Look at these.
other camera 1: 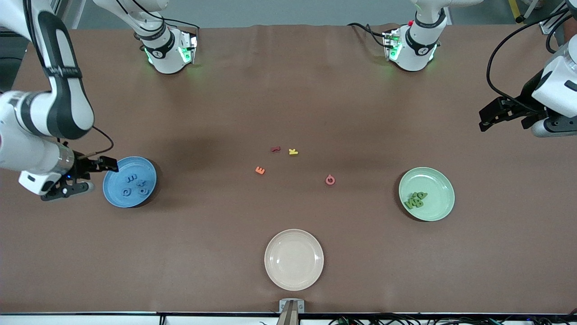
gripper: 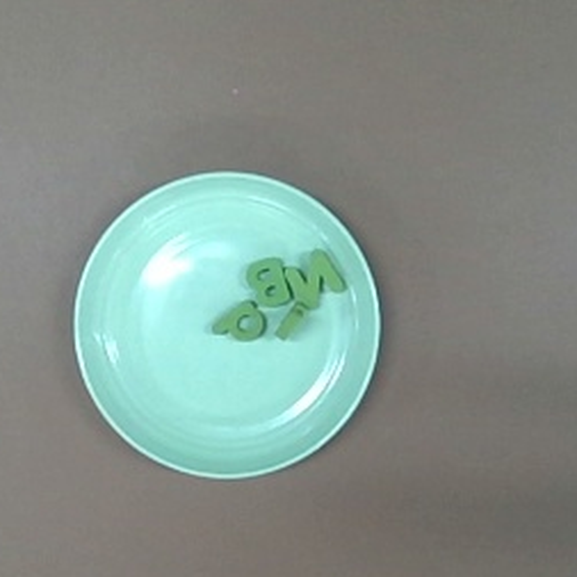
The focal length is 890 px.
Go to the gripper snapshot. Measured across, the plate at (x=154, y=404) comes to 200 mm.
